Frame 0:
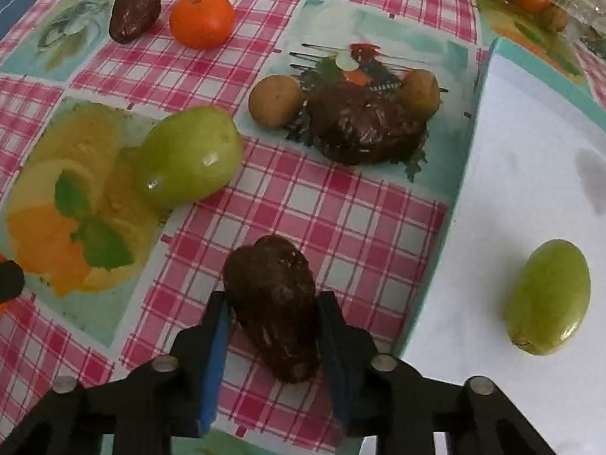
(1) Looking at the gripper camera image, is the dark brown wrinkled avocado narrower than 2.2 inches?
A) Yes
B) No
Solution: A) Yes
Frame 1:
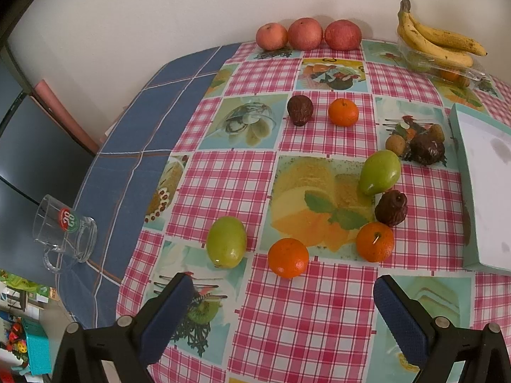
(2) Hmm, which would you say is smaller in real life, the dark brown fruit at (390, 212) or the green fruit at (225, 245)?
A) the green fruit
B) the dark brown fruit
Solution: B) the dark brown fruit
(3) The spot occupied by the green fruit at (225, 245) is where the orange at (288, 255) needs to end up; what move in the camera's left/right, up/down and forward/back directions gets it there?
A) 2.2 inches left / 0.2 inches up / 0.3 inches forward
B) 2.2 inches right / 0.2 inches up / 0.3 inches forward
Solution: A) 2.2 inches left / 0.2 inches up / 0.3 inches forward
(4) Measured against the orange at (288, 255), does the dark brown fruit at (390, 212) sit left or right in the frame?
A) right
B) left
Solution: A) right
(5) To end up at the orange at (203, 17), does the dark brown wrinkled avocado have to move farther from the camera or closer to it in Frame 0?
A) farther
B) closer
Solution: A) farther
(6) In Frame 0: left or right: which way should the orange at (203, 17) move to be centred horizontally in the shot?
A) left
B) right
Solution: B) right
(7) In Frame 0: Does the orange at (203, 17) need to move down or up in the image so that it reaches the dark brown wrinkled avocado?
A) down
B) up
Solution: A) down
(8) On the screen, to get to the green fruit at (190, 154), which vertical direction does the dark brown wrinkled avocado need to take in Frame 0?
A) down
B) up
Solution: B) up
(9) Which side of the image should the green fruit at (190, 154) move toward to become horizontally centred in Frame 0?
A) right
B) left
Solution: A) right
